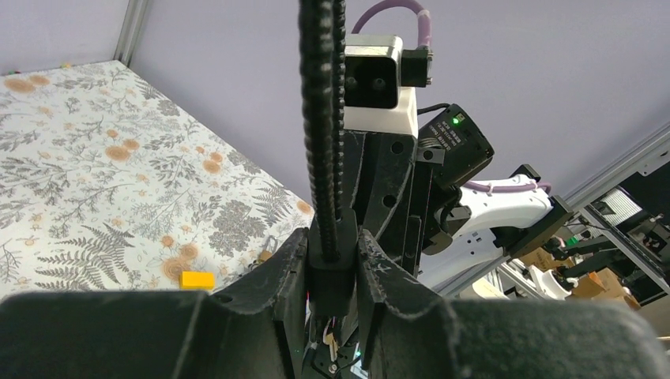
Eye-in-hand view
The surface at column 515, row 190 and the surface at column 385, row 248 are 29.9cm apart.
The surface at column 226, row 37 is at a depth of 76.6cm.
Checking the surface at column 18, row 169 against the surface at column 515, row 190, the one with less depth is the surface at column 515, row 190.
